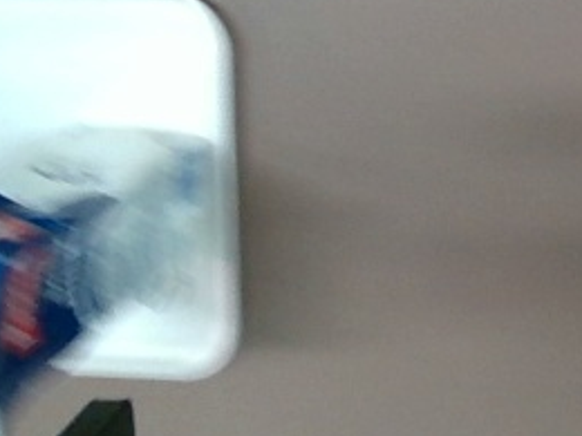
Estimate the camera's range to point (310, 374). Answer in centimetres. Approximately 52 cm.
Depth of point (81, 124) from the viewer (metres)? Approximately 0.50 m.
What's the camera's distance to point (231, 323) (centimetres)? Approximately 51 cm.
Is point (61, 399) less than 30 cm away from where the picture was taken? Nope.
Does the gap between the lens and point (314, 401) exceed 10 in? Yep.
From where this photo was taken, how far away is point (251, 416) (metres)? Approximately 0.53 m.
